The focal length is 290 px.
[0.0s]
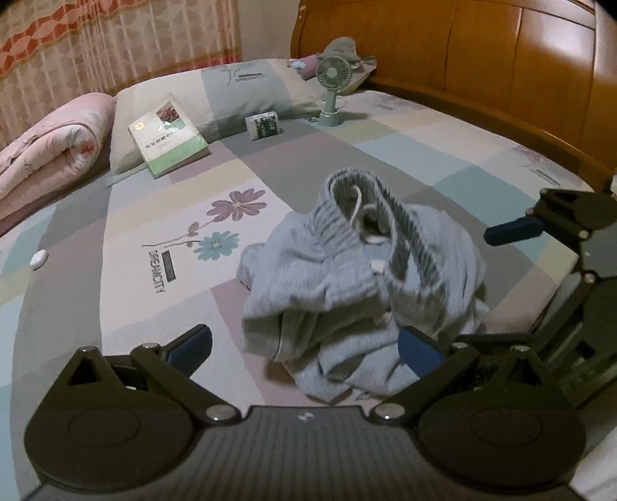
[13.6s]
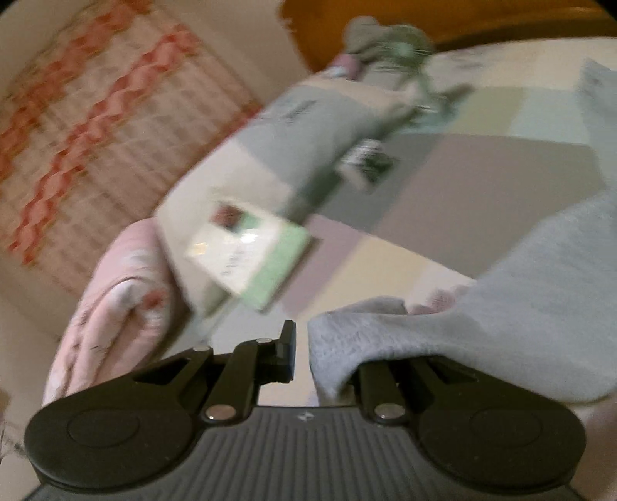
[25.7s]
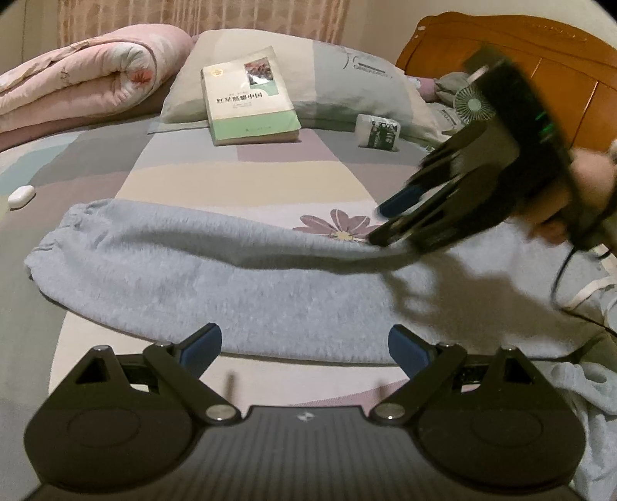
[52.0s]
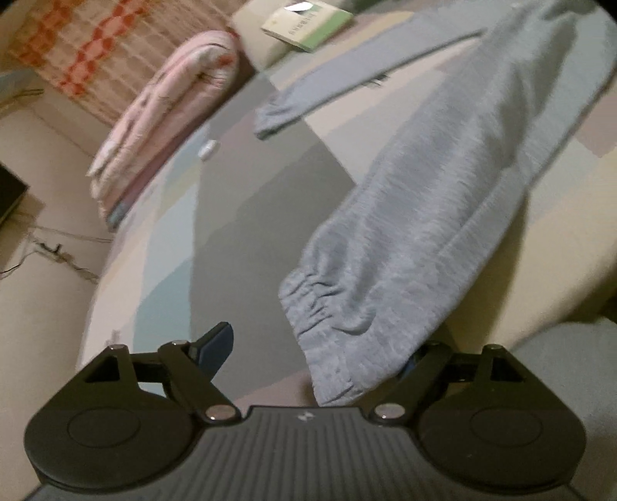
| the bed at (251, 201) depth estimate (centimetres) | 35.4 |
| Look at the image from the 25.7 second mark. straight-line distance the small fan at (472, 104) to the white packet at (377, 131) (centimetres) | 24.9 |
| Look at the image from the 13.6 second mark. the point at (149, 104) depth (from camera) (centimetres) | 170.2 |
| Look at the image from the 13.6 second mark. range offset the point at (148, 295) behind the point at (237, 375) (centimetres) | 55.1 |
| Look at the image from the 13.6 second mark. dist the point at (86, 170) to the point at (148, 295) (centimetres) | 178.6 |
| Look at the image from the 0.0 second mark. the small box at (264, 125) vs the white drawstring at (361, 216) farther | small box |
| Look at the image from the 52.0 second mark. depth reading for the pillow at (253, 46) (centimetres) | 71.0 |
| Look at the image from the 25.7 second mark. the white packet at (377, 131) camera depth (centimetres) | 51.8 |
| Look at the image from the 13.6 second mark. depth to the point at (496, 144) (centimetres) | 33.5 |
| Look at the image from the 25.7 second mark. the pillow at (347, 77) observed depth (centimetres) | 57.0 |
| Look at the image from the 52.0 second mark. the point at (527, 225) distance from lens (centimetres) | 13.5 |
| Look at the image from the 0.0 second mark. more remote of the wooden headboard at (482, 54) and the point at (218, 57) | point at (218, 57) |
